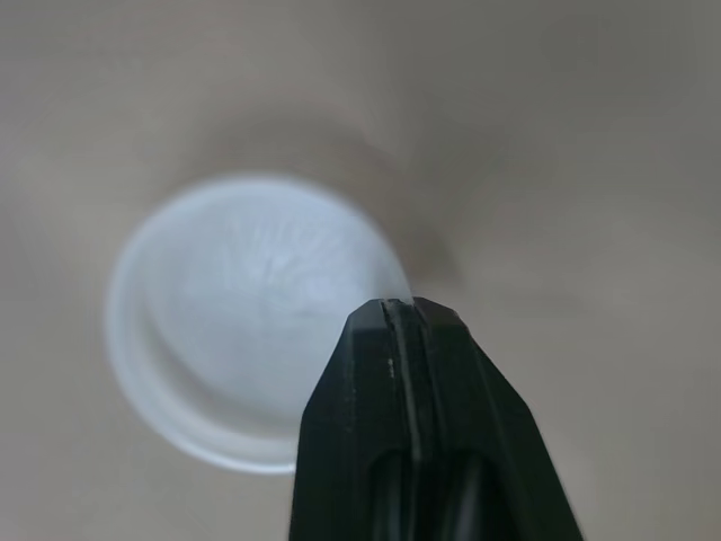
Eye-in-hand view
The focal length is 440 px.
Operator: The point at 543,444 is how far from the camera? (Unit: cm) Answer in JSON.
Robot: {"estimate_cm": 6.2}
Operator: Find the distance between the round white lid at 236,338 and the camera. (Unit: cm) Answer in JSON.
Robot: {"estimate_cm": 11.2}
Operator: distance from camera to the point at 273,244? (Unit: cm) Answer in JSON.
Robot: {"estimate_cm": 10.4}
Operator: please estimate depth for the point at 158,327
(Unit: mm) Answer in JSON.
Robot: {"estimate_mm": 111}
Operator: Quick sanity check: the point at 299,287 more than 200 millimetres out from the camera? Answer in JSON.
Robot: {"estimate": false}
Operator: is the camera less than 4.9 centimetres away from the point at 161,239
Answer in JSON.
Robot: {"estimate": false}
